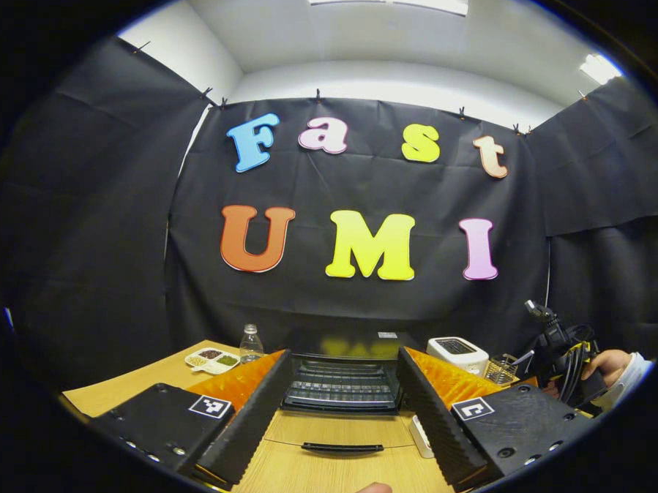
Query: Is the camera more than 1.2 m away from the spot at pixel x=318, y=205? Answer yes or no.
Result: no
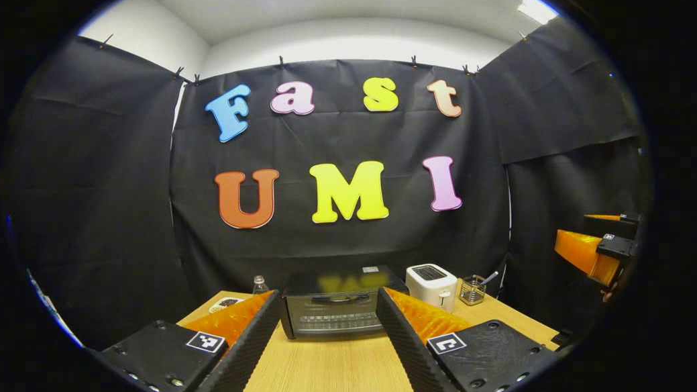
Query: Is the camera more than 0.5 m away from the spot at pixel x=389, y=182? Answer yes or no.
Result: yes
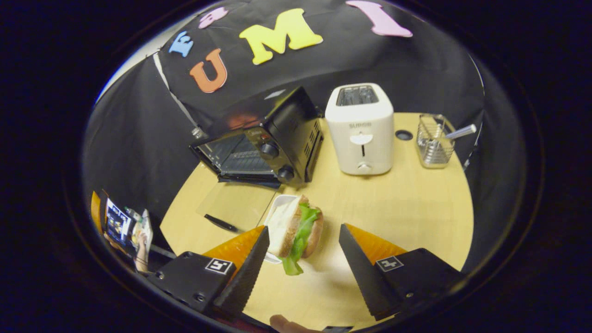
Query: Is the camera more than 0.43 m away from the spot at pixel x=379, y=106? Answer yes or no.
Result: no
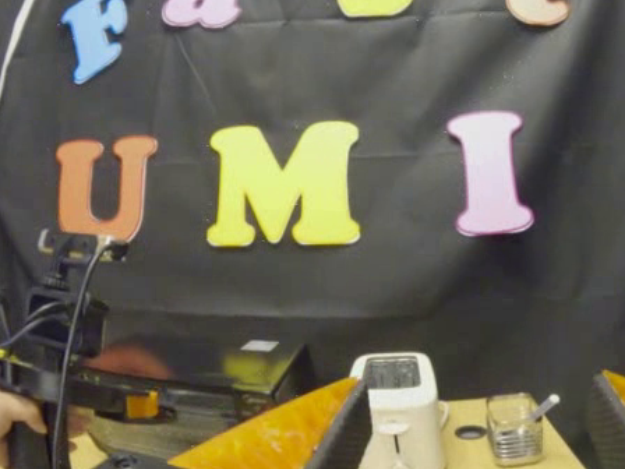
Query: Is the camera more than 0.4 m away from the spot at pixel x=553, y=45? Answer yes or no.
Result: yes
